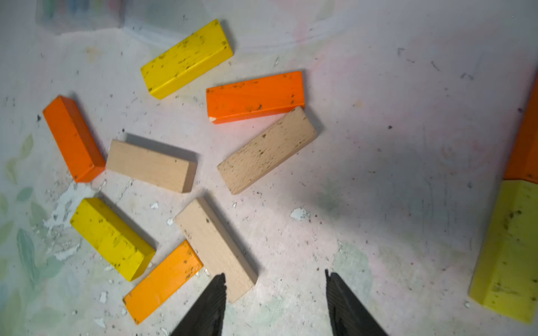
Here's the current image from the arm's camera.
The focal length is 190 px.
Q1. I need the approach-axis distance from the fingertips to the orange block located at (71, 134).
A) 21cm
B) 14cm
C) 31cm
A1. B

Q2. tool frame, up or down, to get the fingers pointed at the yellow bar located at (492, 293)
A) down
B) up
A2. A

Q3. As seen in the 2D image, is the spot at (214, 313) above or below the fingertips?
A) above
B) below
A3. B

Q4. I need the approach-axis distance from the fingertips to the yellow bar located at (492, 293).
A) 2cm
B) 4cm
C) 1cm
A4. A

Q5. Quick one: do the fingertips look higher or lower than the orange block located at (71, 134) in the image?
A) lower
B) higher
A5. A

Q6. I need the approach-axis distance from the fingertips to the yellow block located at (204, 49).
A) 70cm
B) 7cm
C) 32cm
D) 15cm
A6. D

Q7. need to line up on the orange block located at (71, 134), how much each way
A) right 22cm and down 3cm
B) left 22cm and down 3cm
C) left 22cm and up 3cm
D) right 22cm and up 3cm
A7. C

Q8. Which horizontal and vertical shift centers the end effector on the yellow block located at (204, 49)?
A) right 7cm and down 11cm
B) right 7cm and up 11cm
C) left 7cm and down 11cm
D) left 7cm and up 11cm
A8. D

